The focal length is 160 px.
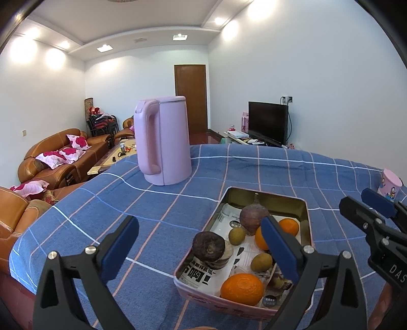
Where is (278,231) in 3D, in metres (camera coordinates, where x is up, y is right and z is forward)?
(-0.036, 0.050, 0.083)

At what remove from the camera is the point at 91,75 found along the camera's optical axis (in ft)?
9.444

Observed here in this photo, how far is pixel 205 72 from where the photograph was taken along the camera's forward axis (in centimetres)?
370.3

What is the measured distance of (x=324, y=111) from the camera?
3.226 feet

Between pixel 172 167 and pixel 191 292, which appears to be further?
pixel 172 167

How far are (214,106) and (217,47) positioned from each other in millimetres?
1608

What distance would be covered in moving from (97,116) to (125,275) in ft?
13.317

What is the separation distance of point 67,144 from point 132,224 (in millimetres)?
3075

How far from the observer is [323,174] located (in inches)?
13.74

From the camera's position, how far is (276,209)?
25.9 cm

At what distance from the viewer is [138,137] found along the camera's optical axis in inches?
11.07

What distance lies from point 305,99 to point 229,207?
1570 mm

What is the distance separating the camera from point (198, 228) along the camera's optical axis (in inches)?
9.69

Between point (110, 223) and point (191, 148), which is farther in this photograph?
point (191, 148)

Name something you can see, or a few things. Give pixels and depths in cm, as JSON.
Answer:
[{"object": "cloth", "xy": [178, 208], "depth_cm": 29.5}, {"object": "pink tin", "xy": [267, 196], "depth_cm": 25.6}, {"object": "dark round fruit", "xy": [208, 247], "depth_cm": 15.2}, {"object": "tall pink kettle", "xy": [163, 142], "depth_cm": 34.2}, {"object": "big purple fruit", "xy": [253, 218], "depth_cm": 21.2}]

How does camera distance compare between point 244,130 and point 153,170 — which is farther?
point 244,130

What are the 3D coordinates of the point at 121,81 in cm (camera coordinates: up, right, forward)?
(246.6, -209.0, 322.5)

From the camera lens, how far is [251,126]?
2032mm
